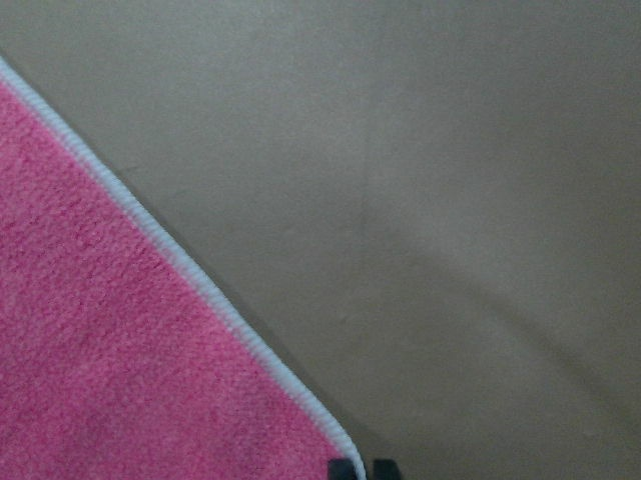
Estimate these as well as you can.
the spot at column 344, row 311 distance from the spot at column 428, row 379 (centimetres) ... 4
camera depth of the spot at column 354, row 177 (centimetres) ... 16
the spot at column 428, row 379 depth value (centimetres) ... 16
camera-to-spot at column 370, row 449 distance (centimetres) ... 16
the spot at column 590, row 163 distance from lens (centimetres) ... 16
